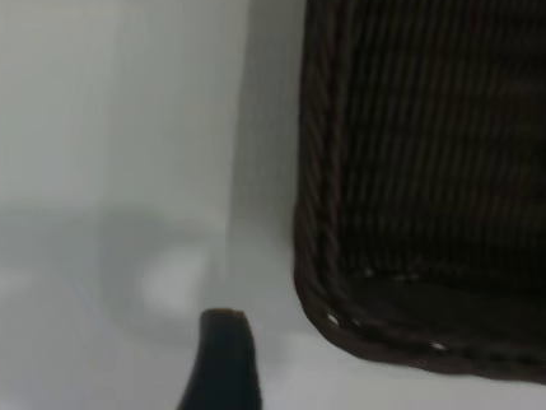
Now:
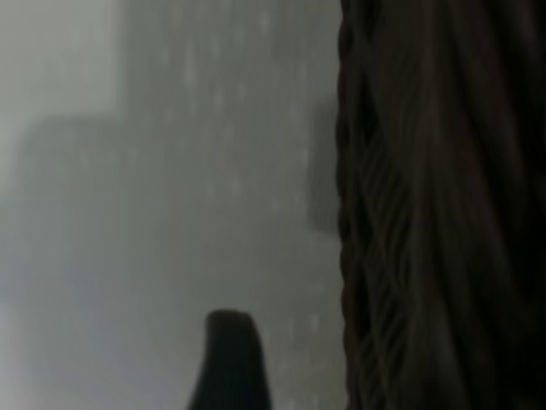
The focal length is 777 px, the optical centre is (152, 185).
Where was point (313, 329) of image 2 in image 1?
[281, 184]
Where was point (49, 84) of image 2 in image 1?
[177, 52]
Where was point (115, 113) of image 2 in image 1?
[203, 69]
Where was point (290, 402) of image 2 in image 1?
[267, 222]
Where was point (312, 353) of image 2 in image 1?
[280, 197]
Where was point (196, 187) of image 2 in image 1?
[234, 107]
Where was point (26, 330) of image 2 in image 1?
[146, 162]
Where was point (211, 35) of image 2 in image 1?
[248, 43]
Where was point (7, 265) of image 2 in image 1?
[144, 129]
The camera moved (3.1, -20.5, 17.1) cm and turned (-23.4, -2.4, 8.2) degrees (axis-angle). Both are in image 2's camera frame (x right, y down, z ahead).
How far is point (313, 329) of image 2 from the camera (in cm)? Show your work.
Match in image 1: (281, 184)
Lens distortion: small
Without the rotation = (281, 184) rotated by (23.4, 2.4, -8.2) degrees = (303, -177)
Shift in y = -177 − 329 = -506 px
Pixels from centre = -177 − 185 = -362 px
Depth = (focal length × move down − pixels from centre × move ahead) / shift = (777 × (-20.5) − (-362) × 17.1) / (-506) = (-15928.5 − (-6190.2)) / (-506) = -9738.3 / (-506) = 19.2 cm
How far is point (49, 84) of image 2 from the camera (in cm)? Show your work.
Match in image 1: (177, 52)
Lens distortion: small
Without the rotation = (177, 52) rotated by (23.4, 2.4, -8.2) degrees = (169, -327)
Shift in y = -327 − 84 = -411 px
Pixels from centre = -327 − 185 = -512 px
Depth = (focal length × move down − pixels from centre × move ahead) / shift = (777 × (-20.5) − (-512) × 17.1) / (-411) = (-15928.5 − (-8755.2)) / (-411) = -7173.3 / (-411) = 17.5 cm
